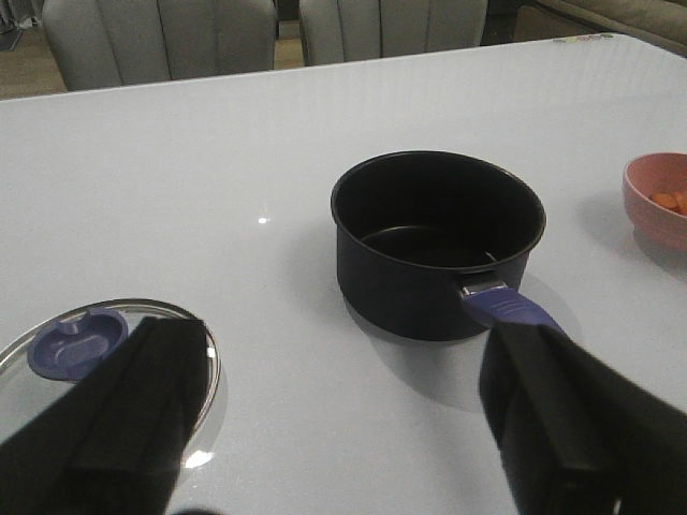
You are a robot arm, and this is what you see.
From this photo, how wide is the pot?
A. 332 mm B. 153 mm
B
Looking at this photo, what's the depth of the pink bowl?
A. 820 mm B. 1852 mm C. 1232 mm D. 545 mm
D
